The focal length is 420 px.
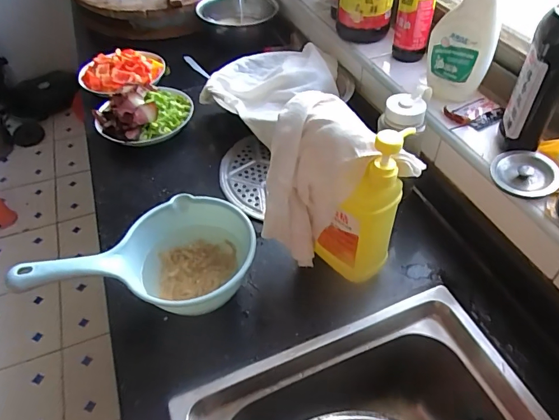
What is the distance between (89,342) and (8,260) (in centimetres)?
58.6

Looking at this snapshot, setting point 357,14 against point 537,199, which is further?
point 357,14

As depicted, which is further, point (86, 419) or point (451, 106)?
point (86, 419)

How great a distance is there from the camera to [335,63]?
903 mm

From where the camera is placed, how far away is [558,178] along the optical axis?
541 mm

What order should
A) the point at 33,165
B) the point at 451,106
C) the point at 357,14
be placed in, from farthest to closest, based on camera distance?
the point at 33,165, the point at 357,14, the point at 451,106

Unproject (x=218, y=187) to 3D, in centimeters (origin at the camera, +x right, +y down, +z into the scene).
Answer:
(-11.0, -4.2, 76.9)

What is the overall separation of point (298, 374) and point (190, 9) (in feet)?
3.183

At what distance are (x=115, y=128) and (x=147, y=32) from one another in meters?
0.500

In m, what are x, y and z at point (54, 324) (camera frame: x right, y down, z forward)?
(-0.797, 0.406, 1.511)

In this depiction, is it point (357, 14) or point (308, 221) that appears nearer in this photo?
point (308, 221)

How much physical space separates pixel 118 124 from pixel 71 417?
0.983 m

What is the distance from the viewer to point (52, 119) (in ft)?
7.723

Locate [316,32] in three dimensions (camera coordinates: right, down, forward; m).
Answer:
(0.086, -0.416, 0.978)

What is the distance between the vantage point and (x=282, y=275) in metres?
0.638

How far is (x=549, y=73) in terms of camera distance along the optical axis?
1.667 feet

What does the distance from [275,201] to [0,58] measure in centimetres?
239.4

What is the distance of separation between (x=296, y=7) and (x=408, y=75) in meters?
0.413

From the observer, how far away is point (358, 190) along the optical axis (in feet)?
1.583

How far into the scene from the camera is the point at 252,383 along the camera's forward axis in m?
0.526

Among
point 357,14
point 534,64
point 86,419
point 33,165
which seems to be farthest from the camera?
point 33,165

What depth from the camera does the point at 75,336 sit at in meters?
1.479

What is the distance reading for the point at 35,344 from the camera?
4.795 ft
